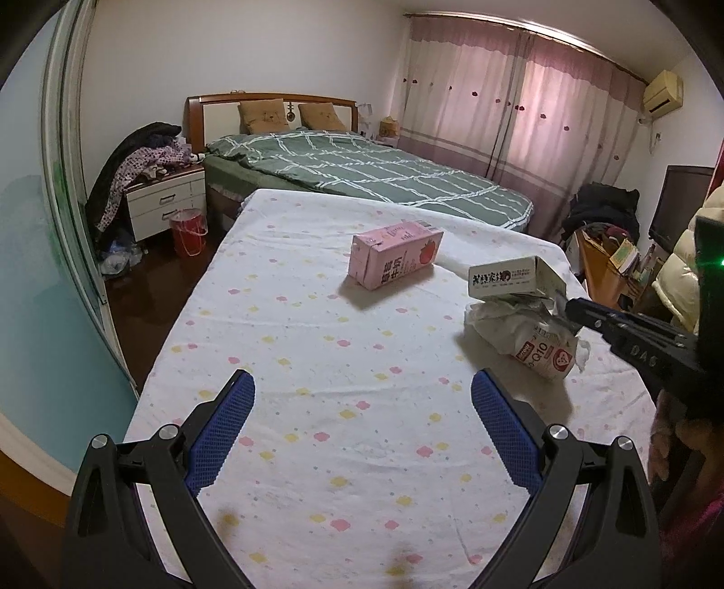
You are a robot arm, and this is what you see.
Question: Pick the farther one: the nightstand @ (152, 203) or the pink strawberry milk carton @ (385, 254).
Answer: The nightstand lies farther out.

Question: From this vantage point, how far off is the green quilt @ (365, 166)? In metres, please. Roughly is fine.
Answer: Its depth is about 1.63 m.

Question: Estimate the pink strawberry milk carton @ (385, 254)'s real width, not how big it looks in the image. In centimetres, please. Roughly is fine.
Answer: Looks like 6 cm.

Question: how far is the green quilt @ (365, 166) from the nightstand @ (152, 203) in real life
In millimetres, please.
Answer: About 1411 mm.

